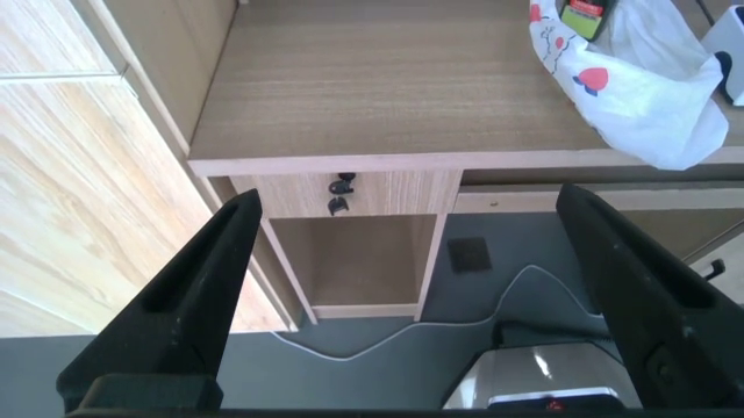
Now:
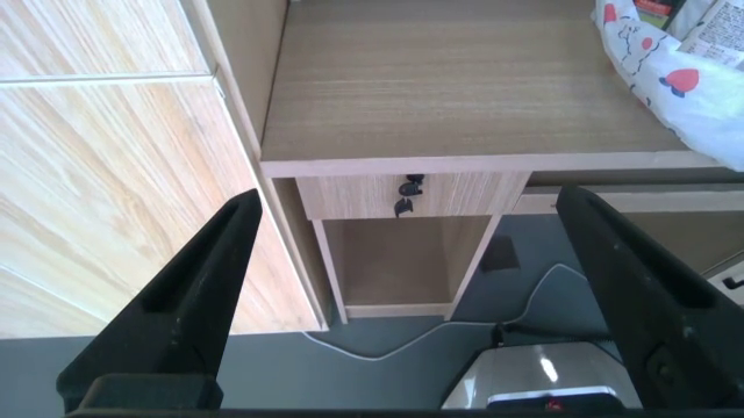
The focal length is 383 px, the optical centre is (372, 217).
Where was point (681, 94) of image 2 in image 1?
[594, 93]
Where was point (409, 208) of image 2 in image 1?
[344, 206]
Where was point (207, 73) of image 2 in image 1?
[114, 73]
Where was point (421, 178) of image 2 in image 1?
[352, 176]
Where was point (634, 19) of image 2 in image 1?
[553, 19]
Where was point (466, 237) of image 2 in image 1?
[425, 237]
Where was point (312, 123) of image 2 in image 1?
[243, 123]
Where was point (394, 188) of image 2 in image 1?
[325, 187]
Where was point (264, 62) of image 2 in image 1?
[197, 63]
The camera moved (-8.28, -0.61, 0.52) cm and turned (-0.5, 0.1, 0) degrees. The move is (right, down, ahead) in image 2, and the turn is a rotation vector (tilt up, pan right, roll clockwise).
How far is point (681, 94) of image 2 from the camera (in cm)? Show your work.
In image 1: (594, 93)
Lens distortion: small
With the camera's turn undone = (594, 93) rotated by (0.5, -0.1, 0) degrees = (594, 89)
Shift in x = 594 − 681 = -87 px
Pixels from centre = 594 − 372 = 222 px
Depth = (focal length × move right − pixels from centre × move ahead) ÷ shift = (383 × (-8.28) − 222 × 0.52) ÷ (-87) = (-3171.24 − 115.44) ÷ (-87) = -3286.68 ÷ (-87) = 37.8 cm
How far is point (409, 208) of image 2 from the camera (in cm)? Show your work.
In image 1: (344, 206)
Lens distortion: small
With the camera's turn undone = (344, 206) rotated by (0.5, -0.1, 0) degrees = (343, 203)
Shift in x = 343 − 409 = -66 px
Pixels from centre = 343 − 372 = -29 px
Depth = (focal length × move right − pixels from centre × move ahead) ÷ shift = (383 × (-8.28) − (-29) × 0.52) ÷ (-66) = (-3171.24 − (-15.08)) ÷ (-66) = -3156.16 ÷ (-66) = 47.8 cm
